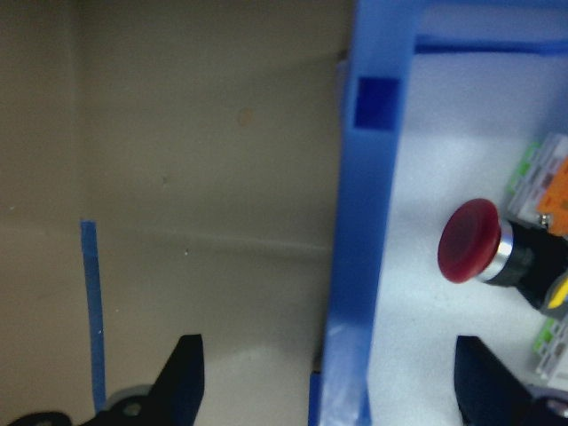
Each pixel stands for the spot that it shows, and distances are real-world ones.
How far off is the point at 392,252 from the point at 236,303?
0.09 metres

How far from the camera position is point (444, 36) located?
199 mm

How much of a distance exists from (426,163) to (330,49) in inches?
2.99

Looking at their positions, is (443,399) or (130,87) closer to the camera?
(130,87)

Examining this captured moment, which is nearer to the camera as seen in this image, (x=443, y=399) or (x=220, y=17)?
(x=220, y=17)

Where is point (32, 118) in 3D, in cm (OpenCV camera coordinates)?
(-13.3, -5.0, 21.4)

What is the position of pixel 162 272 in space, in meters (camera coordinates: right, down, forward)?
(-0.071, 0.034, 0.234)

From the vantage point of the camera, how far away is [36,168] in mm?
220

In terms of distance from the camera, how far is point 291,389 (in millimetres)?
249

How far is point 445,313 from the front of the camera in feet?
0.77

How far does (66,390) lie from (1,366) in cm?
4.1

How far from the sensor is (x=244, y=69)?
204 mm

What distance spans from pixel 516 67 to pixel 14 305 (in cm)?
30.3

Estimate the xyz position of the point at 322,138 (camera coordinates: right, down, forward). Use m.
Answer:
(0.018, -0.039, 0.212)

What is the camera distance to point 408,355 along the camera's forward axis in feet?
0.79

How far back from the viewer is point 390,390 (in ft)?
0.81

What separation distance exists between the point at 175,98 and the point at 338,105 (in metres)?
0.08

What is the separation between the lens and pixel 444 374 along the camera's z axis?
244 millimetres

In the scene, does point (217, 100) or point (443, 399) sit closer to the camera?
point (217, 100)

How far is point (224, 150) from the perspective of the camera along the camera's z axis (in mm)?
214

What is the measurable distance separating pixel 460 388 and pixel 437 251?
0.327ft
